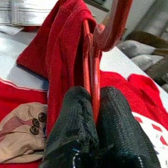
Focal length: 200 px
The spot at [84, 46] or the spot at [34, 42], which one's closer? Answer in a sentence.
Comparing the spot at [34, 42] and the spot at [84, 46], the smaller distance from the camera belongs to the spot at [84, 46].
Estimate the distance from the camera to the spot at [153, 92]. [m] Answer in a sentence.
Looking through the camera, the spot at [153, 92] is about 0.569 m away.
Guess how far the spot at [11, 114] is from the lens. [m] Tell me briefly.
The spot at [11, 114] is at a depth of 0.228 m.
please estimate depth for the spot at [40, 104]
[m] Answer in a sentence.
In this image, the depth of the spot at [40, 104] is roughly 0.270 m.
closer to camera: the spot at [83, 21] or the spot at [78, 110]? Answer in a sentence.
Out of the spot at [83, 21] and the spot at [78, 110], closest to the camera is the spot at [78, 110].
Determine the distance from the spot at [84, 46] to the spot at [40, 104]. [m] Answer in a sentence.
The Euclidean distance from the spot at [84, 46] to the spot at [40, 104] measures 0.160 m.
